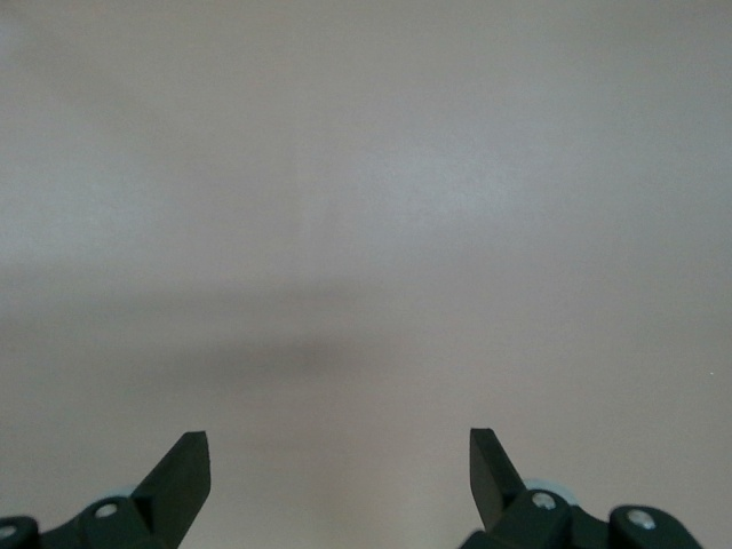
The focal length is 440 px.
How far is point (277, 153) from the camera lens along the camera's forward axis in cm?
60.2

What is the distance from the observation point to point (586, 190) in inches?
23.32

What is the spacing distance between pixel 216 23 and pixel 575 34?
1.553 feet

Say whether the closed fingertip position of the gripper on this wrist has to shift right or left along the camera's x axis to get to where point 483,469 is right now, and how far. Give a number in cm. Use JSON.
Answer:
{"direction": "right", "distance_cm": 4.4}

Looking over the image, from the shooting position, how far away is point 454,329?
620 millimetres

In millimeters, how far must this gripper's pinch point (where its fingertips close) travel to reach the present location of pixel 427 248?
465

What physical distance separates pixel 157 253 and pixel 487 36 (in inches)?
21.16

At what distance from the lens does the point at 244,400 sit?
642 mm

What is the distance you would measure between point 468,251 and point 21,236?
2.082 feet

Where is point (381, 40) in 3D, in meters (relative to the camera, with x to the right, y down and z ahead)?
(0.016, -0.311, 0.580)

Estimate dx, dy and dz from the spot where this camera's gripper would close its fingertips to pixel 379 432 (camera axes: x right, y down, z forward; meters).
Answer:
(0.026, 0.167, 0.477)

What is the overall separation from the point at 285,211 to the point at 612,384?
0.520 m

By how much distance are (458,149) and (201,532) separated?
67.8cm

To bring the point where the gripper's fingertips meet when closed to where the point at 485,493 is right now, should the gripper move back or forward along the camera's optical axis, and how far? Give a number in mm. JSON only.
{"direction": "back", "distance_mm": 35}

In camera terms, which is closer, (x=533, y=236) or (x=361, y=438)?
(x=533, y=236)

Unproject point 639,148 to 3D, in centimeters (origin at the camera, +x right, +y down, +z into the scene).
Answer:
(36.1, -17.1, 58.4)

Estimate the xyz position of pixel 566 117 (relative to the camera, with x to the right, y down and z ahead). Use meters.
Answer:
(0.262, -0.211, 0.583)

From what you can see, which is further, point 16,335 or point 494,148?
point 16,335

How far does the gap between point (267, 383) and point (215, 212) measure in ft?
0.834

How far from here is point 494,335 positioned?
2.030 feet

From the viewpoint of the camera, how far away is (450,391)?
63.0 cm

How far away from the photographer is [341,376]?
633mm

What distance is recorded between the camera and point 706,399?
24.32 inches

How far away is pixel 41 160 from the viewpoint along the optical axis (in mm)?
615
